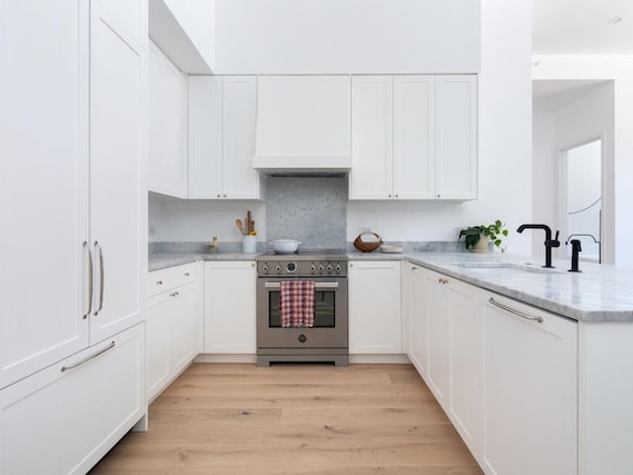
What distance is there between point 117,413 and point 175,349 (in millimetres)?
837

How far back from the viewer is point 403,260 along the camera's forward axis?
2.99 m

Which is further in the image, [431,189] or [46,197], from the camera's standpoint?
[431,189]

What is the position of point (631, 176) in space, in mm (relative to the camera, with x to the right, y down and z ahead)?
(4342, -844, 4964)

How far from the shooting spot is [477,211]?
3.57m

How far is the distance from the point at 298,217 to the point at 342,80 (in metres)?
1.29

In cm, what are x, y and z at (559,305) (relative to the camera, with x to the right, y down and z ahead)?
(65, 18, 97)

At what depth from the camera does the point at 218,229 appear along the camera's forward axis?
3.59 m

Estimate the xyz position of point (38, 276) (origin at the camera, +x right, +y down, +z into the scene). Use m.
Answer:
(-0.93, 0.13, 1.26)

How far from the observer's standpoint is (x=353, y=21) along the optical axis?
3.20 m

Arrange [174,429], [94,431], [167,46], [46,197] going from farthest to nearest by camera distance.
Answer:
[167,46] > [174,429] > [94,431] > [46,197]

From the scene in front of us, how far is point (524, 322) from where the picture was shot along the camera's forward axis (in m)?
1.17

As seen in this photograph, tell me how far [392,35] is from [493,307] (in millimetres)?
2695

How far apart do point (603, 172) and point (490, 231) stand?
10.8 feet

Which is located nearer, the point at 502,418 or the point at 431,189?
the point at 502,418

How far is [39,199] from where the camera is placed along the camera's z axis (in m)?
1.25

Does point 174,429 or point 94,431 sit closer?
point 94,431

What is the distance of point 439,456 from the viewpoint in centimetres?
176

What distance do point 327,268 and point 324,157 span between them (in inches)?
36.4

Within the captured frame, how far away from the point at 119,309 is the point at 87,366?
10.9 inches

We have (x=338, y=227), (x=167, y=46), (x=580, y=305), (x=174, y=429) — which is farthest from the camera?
(x=338, y=227)

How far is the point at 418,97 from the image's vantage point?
125 inches

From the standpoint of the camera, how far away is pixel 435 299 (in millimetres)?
2189
